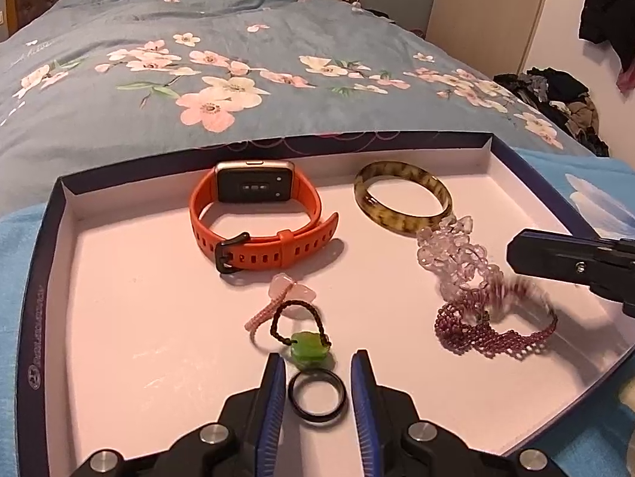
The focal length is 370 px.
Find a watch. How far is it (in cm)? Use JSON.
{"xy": [231, 181], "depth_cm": 18.7}
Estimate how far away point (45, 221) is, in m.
0.136
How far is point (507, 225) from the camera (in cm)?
22.3
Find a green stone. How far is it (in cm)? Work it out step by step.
Position in the image: (307, 349)
Endpoints: (290, 349), (329, 349)
Size in the image = 329 - 290 = 39 px
Actual size ≈ 1.5 cm
Depth = focal length · actual size / size in the image = 370 · 1.5 / 39 = 14.2 cm
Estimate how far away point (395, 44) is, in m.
0.872
